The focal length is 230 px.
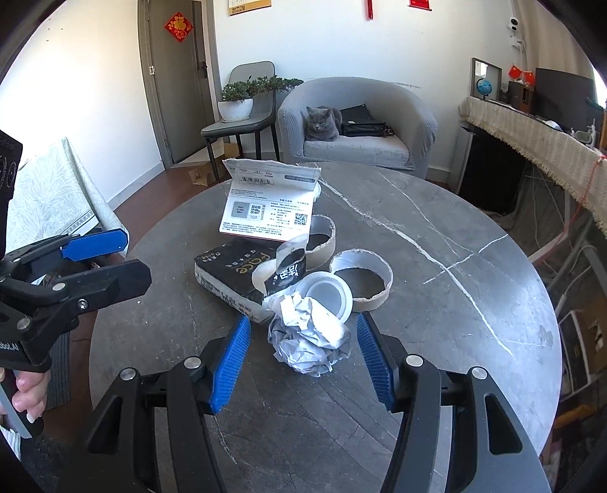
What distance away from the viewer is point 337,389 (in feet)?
0.407

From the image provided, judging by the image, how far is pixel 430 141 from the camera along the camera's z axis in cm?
78.7

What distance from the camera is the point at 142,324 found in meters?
0.159

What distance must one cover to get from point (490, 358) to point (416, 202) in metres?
0.211

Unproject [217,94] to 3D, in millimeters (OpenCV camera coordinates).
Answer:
(-663, -1255, 1402)

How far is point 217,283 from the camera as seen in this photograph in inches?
6.04

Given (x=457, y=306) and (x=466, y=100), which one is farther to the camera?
(x=466, y=100)

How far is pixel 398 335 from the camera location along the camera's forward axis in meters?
0.147

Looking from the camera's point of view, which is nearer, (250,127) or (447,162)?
(250,127)

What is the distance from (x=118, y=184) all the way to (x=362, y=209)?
2206 mm

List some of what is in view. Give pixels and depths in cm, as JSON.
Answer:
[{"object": "round grey desk", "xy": [474, 315], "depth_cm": 14.9}, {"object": "white plastic lid", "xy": [326, 294], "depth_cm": 14.7}, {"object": "crumpled paper ball", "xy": [309, 338], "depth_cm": 10.5}, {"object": "black tissue pack", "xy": [235, 275], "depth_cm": 15.4}]

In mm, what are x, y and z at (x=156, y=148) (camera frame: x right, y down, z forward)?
(-1474, -1082, 1817)

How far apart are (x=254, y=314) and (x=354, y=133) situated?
1126 mm

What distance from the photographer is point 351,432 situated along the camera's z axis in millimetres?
103

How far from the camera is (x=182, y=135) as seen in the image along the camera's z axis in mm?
2038

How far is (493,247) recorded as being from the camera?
0.670 feet

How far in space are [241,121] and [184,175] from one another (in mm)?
919

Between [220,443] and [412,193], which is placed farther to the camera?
[412,193]
